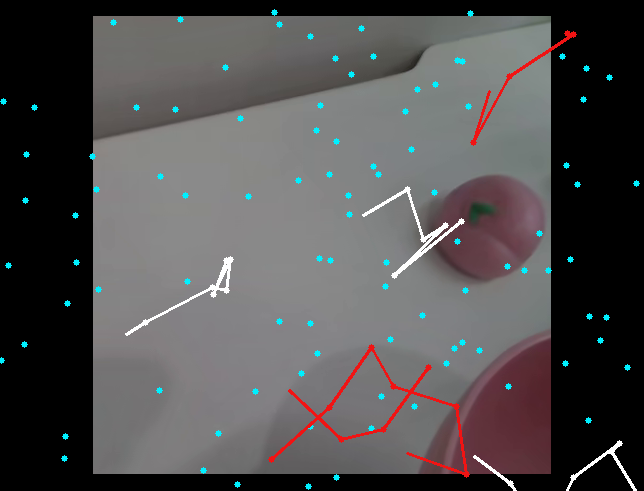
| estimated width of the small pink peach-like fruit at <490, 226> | 65 mm |
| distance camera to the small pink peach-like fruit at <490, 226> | 347 mm |
